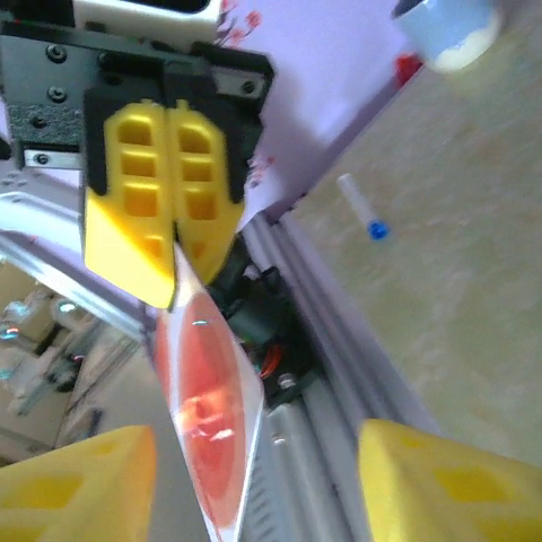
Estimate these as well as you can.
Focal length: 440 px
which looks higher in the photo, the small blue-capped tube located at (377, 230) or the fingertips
the small blue-capped tube located at (377, 230)
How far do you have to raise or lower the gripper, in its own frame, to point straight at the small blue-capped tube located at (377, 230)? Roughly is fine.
7 cm down
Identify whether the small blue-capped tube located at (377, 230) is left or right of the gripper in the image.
right
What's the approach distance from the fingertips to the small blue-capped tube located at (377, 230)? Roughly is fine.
approx. 34 cm
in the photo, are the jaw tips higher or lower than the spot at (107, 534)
higher
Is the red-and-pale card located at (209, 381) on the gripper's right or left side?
left
